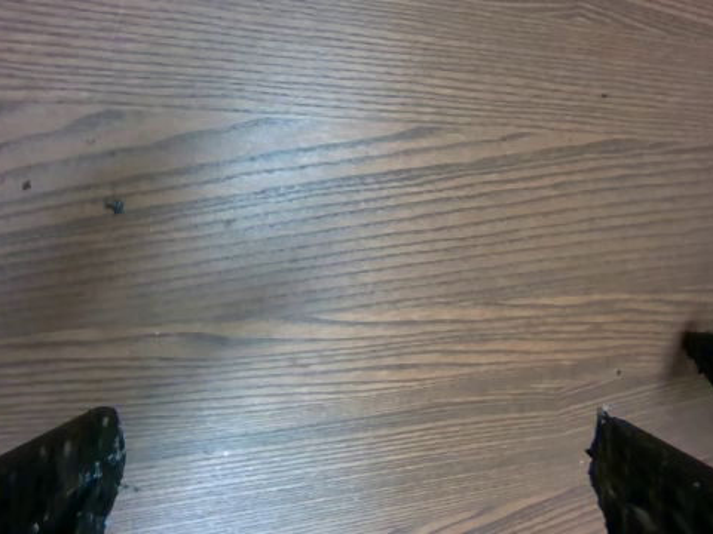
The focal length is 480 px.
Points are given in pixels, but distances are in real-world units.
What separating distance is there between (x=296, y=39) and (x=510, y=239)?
194 mm

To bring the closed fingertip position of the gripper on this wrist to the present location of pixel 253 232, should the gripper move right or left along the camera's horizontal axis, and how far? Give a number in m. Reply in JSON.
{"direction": "left", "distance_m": 0.062}

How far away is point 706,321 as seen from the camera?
1.365 ft

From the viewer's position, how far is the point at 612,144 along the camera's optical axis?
360 millimetres

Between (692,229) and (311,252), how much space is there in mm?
326

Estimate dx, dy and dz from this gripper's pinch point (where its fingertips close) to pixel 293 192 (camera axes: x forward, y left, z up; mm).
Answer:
(198, 39, 79)

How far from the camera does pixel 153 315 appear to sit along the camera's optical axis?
0.278 meters

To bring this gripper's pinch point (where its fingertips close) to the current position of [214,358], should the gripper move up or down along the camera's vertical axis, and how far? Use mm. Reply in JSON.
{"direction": "down", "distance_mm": 21}

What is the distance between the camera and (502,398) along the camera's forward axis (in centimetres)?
36.0

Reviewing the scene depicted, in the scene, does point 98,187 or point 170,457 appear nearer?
point 98,187

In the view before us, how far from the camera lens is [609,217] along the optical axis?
1.209 feet

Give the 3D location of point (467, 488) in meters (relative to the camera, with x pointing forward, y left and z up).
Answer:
(0.362, -0.084, -0.168)

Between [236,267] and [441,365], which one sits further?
[441,365]

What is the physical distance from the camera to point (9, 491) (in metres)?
0.066

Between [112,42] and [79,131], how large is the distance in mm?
50

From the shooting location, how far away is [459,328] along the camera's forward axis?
34.1cm

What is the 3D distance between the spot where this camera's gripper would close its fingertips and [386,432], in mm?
254

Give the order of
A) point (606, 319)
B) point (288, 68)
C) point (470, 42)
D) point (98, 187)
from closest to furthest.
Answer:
point (98, 187)
point (288, 68)
point (470, 42)
point (606, 319)

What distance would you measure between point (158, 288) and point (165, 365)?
0.046 m

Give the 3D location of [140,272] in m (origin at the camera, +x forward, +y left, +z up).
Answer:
(0.273, 0.121, -0.003)

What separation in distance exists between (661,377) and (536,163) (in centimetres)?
22.7

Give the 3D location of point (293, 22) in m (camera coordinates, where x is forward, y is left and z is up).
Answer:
(0.280, 0.037, 0.142)

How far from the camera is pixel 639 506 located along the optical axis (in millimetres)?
81

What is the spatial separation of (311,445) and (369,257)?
130mm

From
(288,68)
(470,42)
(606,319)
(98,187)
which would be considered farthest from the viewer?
(606,319)

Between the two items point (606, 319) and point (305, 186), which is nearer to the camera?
point (305, 186)

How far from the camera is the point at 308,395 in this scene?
313 millimetres
